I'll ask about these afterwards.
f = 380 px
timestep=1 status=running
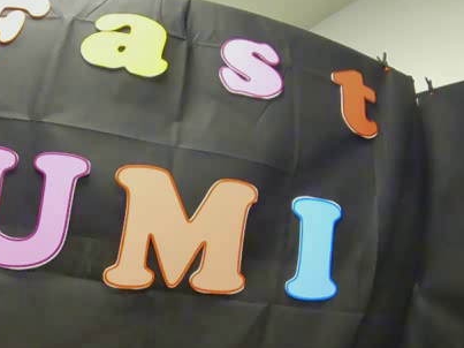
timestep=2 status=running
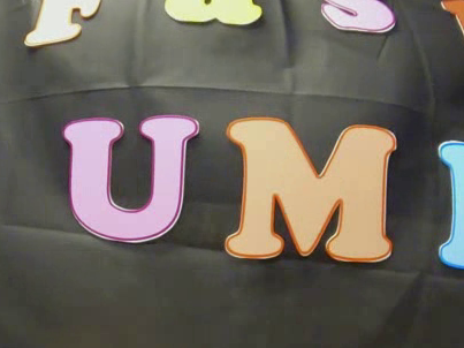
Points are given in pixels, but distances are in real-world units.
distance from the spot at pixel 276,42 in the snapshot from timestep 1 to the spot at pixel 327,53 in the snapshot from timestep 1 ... 18.8 cm
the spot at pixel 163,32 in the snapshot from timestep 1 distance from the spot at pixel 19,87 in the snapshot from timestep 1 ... 40.8 cm
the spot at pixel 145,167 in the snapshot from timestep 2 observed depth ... 73.8 cm
